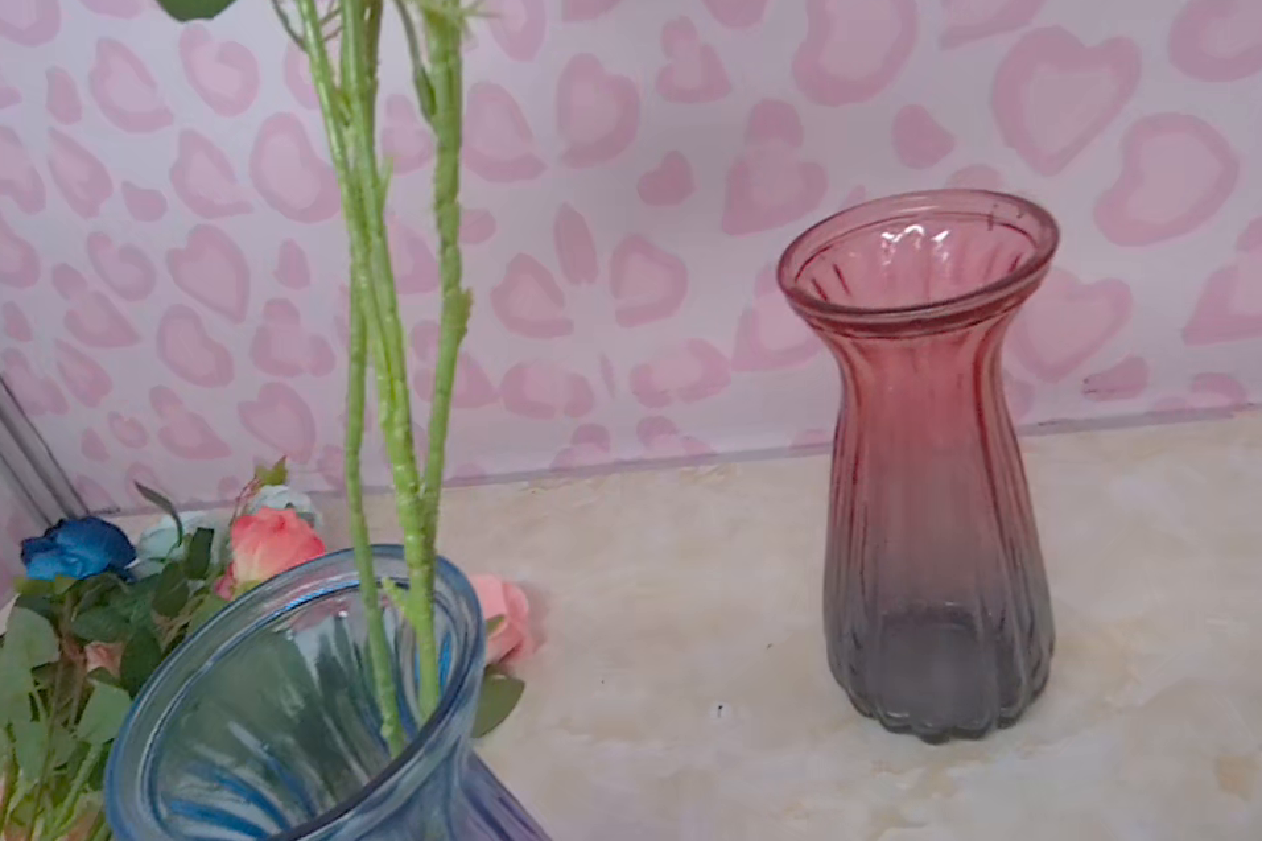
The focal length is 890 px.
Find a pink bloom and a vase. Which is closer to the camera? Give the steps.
Pink bloom: at (272, 536), depth ≈ 56.6 cm
Vase: at (906, 279), depth ≈ 37.2 cm
Comparison: 37.2 < 56.6
Closer to the camera: vase
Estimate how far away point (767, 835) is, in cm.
40.6
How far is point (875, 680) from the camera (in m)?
0.415
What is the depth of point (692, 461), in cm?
67.9
